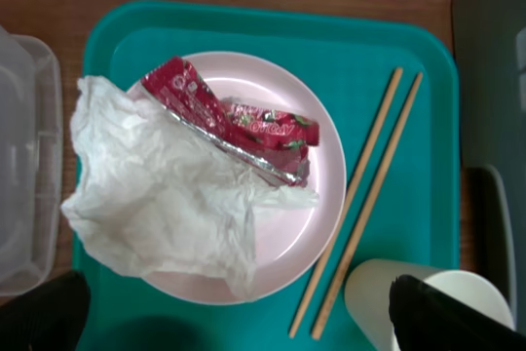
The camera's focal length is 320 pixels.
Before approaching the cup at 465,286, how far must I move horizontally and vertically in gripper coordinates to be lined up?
Right 133 mm; down 67 mm
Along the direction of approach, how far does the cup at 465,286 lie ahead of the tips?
67 mm
